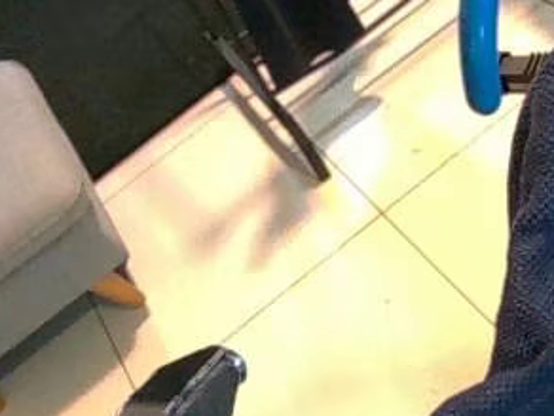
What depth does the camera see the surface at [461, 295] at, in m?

The surface at [461, 295] appears at a camera distance of 1.231 meters.

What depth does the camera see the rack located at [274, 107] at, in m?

The rack located at [274, 107] appears at a camera distance of 1.508 meters.

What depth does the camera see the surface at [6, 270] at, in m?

The surface at [6, 270] appears at a camera distance of 1.274 meters.

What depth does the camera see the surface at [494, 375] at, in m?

The surface at [494, 375] appears at a camera distance of 0.140 meters.

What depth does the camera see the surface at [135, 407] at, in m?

The surface at [135, 407] appears at a camera distance of 0.091 meters.

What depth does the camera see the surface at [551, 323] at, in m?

The surface at [551, 323] appears at a camera distance of 0.144 meters.

